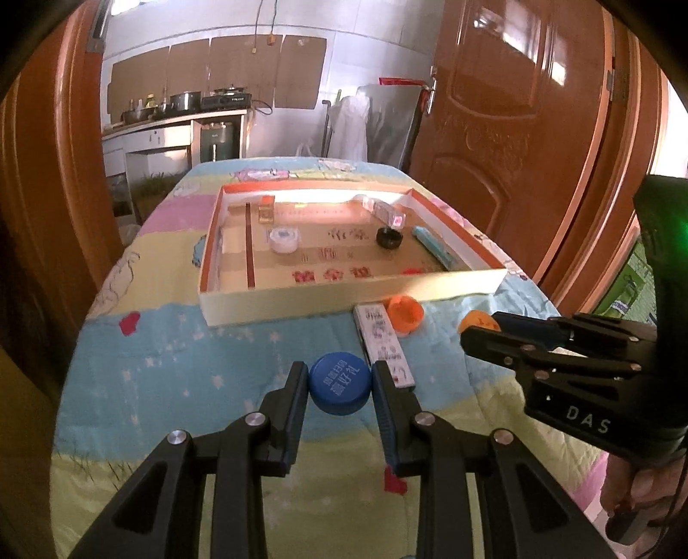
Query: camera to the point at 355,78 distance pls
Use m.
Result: 1.56 m
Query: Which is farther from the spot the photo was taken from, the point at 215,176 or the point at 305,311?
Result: the point at 215,176
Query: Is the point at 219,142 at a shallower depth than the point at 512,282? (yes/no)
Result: no
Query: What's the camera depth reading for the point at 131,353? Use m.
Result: 0.14 m
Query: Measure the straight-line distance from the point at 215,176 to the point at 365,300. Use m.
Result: 0.43 m
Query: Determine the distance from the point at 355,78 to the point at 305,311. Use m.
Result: 2.26 m
